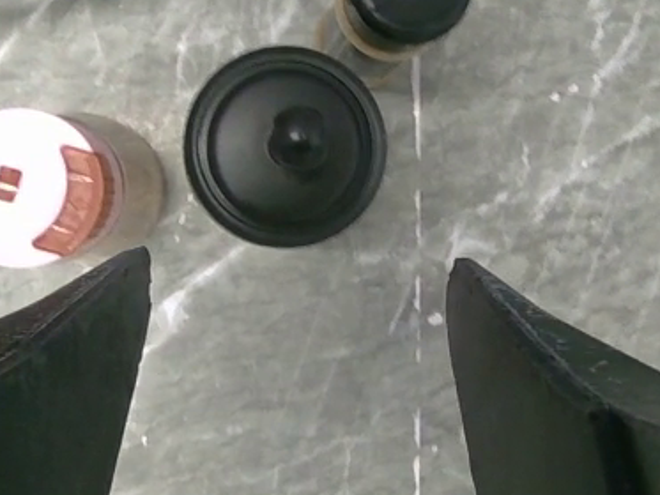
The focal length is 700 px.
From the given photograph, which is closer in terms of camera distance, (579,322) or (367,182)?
(367,182)

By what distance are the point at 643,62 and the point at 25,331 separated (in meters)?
0.327

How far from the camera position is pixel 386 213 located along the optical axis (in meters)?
0.323

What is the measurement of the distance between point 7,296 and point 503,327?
0.258m

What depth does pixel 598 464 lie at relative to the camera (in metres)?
0.069

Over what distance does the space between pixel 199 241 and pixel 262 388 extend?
7.3 cm

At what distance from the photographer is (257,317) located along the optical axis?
12.51 inches

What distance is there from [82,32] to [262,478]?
21.6cm

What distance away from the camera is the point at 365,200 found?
0.215 meters

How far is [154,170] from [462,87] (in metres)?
0.147

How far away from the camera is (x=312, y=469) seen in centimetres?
32.7

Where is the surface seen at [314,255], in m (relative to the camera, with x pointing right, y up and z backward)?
(-0.007, -0.003, -0.319)

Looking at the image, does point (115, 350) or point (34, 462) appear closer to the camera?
point (34, 462)

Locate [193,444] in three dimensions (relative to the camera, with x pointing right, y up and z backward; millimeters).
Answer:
(-61, -88, -318)

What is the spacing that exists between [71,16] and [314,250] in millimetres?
150

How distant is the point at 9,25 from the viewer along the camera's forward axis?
0.292 metres

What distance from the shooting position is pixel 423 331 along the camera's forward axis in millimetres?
330

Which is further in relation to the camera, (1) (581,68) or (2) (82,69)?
(1) (581,68)

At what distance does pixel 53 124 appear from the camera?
196 millimetres

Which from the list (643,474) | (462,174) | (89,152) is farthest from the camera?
(462,174)

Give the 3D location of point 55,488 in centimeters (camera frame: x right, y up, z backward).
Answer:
(-3.9, -3.5, -10.2)

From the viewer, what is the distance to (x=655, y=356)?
0.349m

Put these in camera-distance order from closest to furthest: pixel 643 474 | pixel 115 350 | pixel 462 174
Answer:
pixel 643 474 → pixel 115 350 → pixel 462 174
